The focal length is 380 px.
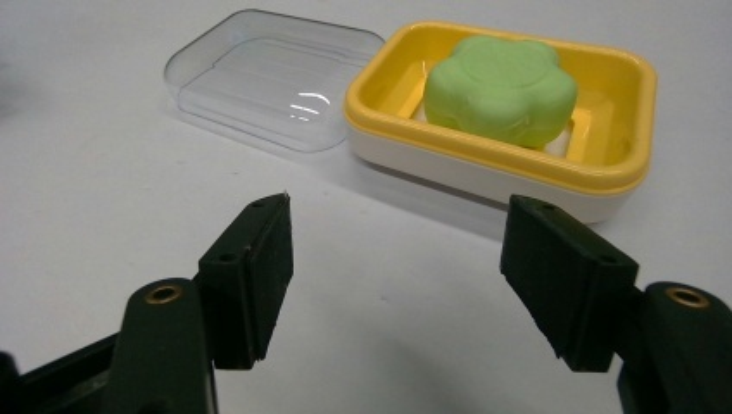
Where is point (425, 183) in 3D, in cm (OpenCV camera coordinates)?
(3.0, -1.1, 18.7)

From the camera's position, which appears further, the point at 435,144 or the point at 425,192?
the point at 425,192

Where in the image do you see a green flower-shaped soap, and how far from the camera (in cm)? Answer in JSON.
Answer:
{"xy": [503, 88], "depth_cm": 15.4}

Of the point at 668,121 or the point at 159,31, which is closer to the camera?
the point at 668,121

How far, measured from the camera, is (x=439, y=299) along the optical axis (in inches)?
5.90

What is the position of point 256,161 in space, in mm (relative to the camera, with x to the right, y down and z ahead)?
(-60, -25, 206)

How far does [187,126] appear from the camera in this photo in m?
0.23

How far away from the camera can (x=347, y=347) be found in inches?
5.57

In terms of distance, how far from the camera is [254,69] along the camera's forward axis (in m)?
0.26

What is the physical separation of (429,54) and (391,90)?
3.7 centimetres

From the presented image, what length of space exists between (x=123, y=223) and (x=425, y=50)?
0.19 meters

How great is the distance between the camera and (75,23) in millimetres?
329

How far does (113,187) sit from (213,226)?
0.07 m

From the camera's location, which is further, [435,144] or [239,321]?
[435,144]

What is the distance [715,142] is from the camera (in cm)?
18.8

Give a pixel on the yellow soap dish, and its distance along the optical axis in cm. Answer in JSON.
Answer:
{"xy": [632, 95], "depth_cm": 17.0}

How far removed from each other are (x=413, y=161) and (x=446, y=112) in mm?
26

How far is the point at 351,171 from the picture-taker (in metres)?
0.20

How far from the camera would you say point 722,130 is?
0.632ft
